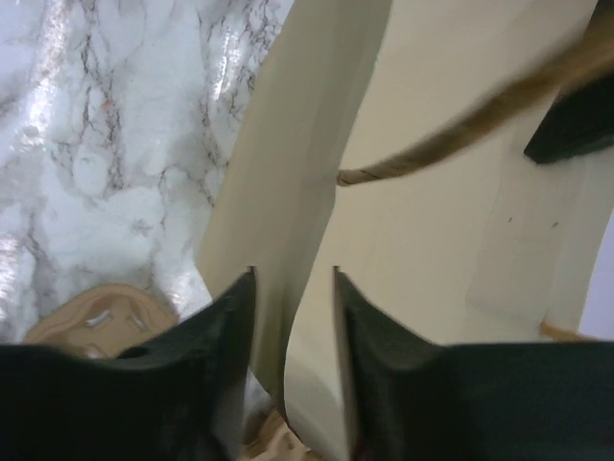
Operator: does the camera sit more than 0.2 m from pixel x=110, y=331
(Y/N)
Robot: Y
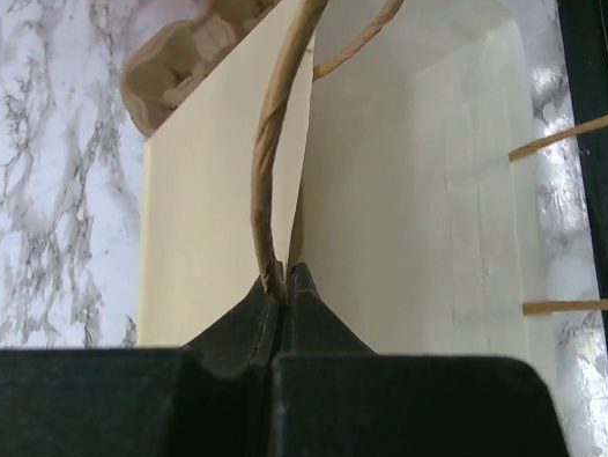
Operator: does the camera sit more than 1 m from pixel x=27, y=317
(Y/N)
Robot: N
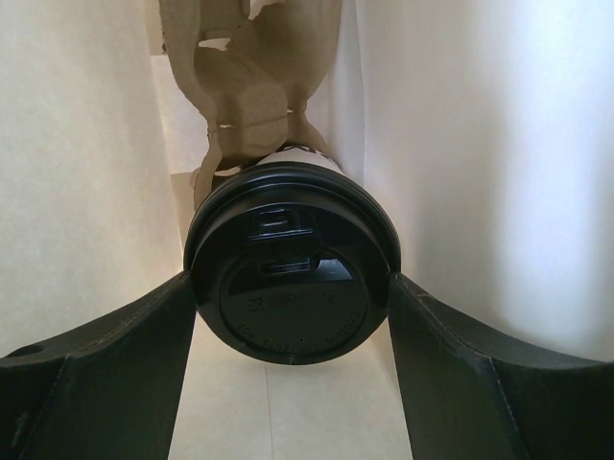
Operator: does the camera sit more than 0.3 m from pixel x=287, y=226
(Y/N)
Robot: N
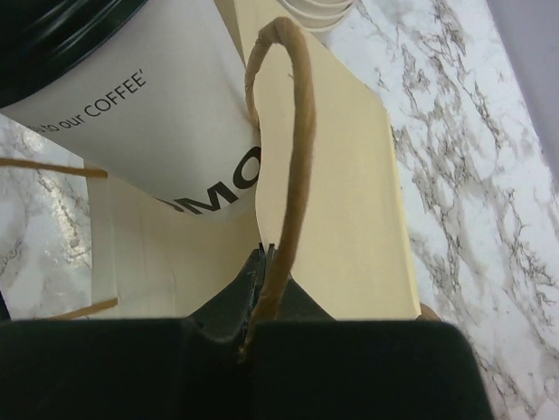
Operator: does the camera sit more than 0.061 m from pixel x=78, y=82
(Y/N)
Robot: Y
